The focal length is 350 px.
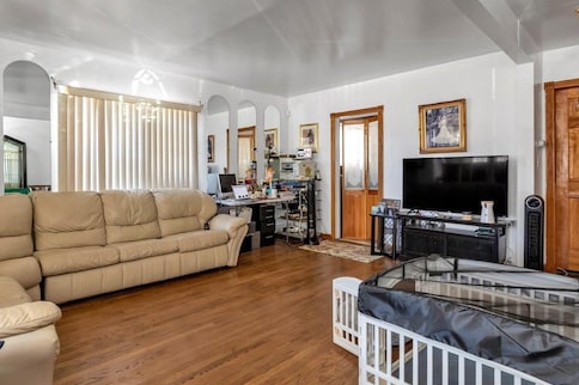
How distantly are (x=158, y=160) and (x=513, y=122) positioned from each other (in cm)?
454

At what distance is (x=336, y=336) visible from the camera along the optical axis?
248 centimetres

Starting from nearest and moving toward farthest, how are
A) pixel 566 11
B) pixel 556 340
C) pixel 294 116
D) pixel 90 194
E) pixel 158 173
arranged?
pixel 556 340 < pixel 566 11 < pixel 90 194 < pixel 158 173 < pixel 294 116

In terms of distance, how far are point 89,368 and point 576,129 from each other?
17.0ft

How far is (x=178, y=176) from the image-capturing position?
5046mm

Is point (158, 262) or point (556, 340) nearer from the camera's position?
point (556, 340)

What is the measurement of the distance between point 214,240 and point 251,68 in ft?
7.79

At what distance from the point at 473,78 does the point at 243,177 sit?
14.1ft

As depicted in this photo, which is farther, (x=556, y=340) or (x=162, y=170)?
(x=162, y=170)

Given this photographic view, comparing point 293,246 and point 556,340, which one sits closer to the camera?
point 556,340

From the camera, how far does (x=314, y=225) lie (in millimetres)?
5856

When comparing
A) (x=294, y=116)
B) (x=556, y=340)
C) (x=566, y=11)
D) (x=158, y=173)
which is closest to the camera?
(x=556, y=340)

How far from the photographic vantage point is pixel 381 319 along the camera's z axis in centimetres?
179

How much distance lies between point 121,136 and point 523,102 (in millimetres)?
4882

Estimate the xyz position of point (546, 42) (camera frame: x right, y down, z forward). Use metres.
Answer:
(2.77, -1.63, 3.88)

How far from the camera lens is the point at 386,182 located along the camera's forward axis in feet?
17.5

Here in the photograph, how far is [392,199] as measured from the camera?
5268 mm

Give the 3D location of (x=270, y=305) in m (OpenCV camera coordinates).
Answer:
(-0.17, 0.99, 3.12)

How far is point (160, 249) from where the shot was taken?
3646mm

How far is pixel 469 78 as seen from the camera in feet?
14.7

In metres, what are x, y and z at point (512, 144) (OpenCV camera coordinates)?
(2.62, -0.58, 4.26)

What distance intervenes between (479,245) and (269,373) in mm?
3073

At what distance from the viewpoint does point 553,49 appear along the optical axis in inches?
161
